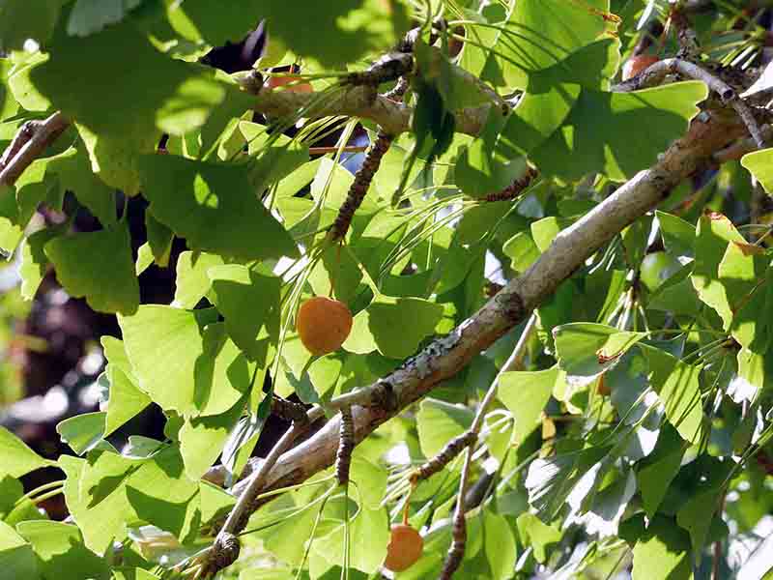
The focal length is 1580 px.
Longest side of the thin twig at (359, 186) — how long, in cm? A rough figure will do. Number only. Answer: 5
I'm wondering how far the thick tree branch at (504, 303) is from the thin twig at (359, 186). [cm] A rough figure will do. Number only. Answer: 15
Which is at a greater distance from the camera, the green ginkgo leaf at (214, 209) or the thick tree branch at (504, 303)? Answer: thick tree branch
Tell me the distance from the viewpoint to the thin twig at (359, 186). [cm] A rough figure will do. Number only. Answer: 68
